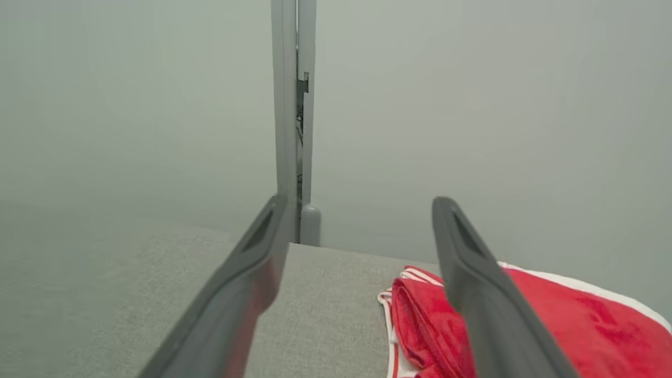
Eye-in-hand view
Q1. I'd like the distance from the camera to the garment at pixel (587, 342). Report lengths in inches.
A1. It's 9.4 in away.

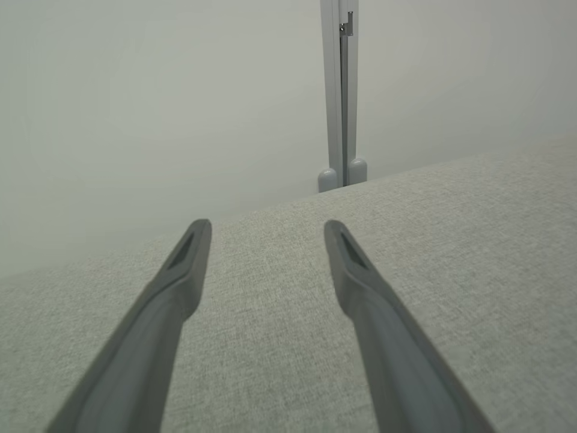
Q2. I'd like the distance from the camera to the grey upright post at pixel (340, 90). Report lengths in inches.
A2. It's 19.9 in away.

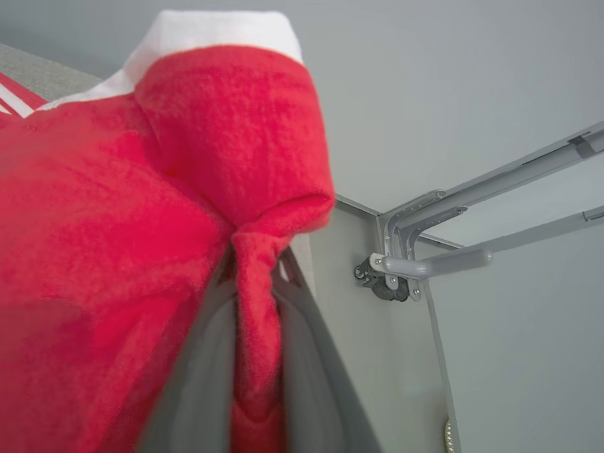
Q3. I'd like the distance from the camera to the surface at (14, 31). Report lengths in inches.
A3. It's 14.1 in away.

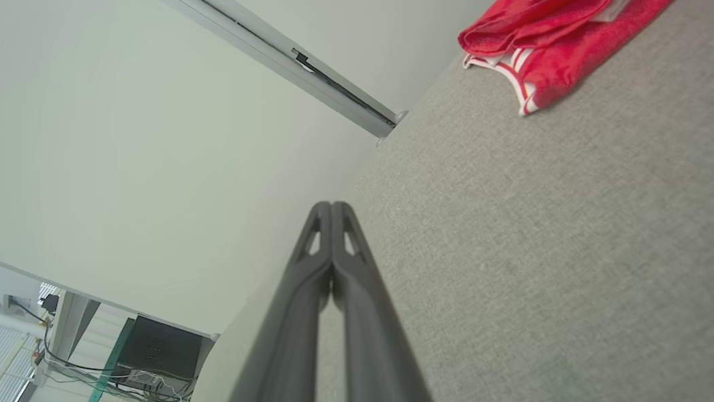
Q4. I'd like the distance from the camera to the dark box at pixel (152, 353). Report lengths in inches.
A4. It's 78.0 in away.

